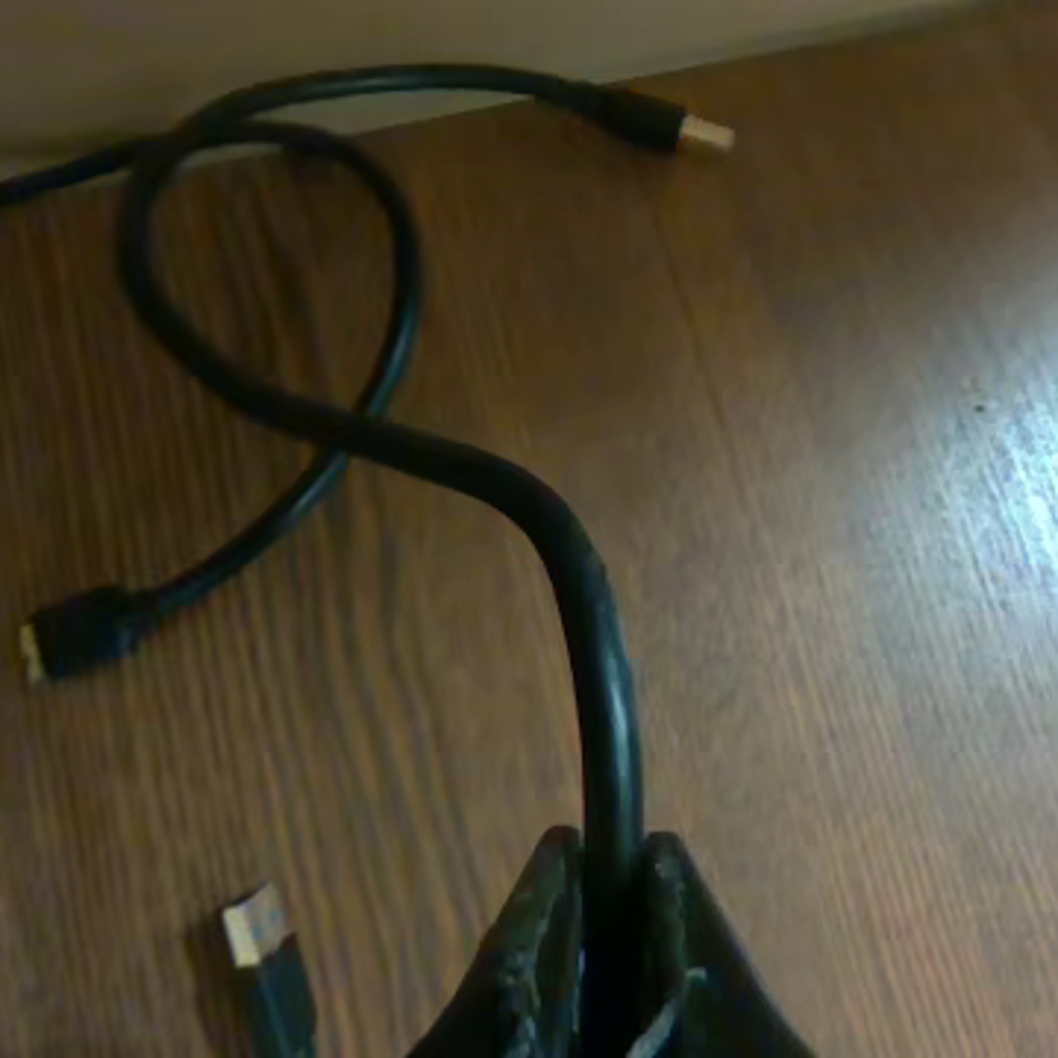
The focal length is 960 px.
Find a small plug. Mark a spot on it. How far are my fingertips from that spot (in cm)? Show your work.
Where the fingertips would meet: at (618, 875), depth ≈ 9.5 cm
Small plug: at (77, 633), depth ≈ 20.1 cm
Ahead = object depth - fingertip depth = 20.1 - 9.5 = 10.6 cm
Right of the fingertips ≈ -11.5 cm
Down from the fingertips ≈ -1.2 cm
Straight-line distance = sqrt(ahead^2 + right^2 + down^2) = sqrt(10.6^2 + (-11.5)^2 + (-1.2)^2) = 15.7 cm
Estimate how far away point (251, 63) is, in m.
0.221
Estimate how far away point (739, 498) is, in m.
0.226
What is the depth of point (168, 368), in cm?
22.3
